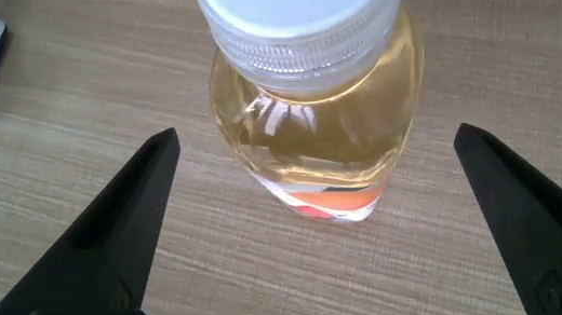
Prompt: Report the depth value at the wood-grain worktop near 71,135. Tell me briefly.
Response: 27.0 cm from the camera.

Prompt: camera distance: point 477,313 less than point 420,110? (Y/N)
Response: Y.

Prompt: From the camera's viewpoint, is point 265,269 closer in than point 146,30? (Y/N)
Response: Y.

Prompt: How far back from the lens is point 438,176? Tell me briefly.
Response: Maybe 20.2 cm.

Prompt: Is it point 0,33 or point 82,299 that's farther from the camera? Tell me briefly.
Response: Point 0,33, I'd say.

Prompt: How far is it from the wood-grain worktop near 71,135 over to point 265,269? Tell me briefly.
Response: The distance is about 18.4 cm.

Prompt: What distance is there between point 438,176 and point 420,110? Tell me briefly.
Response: 4.3 cm

